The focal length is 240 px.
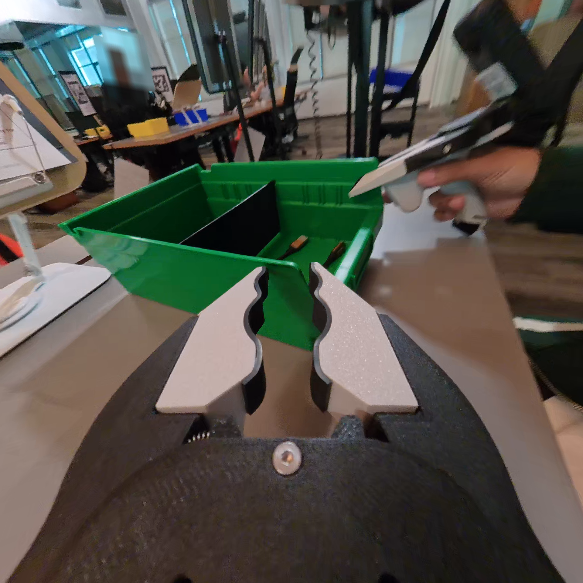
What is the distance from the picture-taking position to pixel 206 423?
0.063 metres

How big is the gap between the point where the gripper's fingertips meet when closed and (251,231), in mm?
180

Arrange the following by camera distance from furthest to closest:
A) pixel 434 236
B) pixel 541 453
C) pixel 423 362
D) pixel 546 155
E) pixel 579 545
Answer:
pixel 434 236 → pixel 546 155 → pixel 541 453 → pixel 579 545 → pixel 423 362

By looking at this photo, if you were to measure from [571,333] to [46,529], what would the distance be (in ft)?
1.276

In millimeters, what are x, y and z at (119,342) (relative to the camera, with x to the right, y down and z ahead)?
(-181, 53, 257)

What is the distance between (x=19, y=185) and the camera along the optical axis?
0.245 m

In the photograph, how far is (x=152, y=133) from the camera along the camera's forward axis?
218.9 cm

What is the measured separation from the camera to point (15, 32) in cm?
441.3

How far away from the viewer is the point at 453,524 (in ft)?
0.137

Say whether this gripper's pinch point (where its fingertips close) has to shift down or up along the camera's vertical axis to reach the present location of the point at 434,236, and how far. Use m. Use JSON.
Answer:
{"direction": "up", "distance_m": 0.058}

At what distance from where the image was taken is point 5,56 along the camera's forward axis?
430.3 cm

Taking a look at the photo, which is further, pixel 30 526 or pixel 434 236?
pixel 434 236

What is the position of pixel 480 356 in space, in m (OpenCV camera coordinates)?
(0.147, 0.051, 0.191)

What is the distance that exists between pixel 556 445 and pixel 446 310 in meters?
0.112

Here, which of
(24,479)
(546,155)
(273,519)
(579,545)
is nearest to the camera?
(273,519)

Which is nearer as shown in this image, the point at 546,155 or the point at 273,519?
the point at 273,519

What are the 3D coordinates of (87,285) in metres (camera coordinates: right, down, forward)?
(-0.287, -0.008, 0.345)

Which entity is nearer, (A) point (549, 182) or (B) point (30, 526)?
(B) point (30, 526)

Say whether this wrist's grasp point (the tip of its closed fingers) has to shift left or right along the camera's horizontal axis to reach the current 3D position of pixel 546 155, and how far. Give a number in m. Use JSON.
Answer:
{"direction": "right", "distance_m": 0.233}

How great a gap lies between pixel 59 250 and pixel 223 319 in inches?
22.15

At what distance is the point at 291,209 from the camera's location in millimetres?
348

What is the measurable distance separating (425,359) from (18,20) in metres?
7.969

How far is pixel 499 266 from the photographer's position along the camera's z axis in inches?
51.69

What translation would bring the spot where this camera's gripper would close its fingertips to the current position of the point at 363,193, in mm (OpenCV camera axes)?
(86, -103, 140)

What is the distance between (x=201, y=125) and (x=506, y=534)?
110.85 inches

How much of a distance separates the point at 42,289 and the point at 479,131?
563 mm

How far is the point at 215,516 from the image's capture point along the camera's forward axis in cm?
4.3
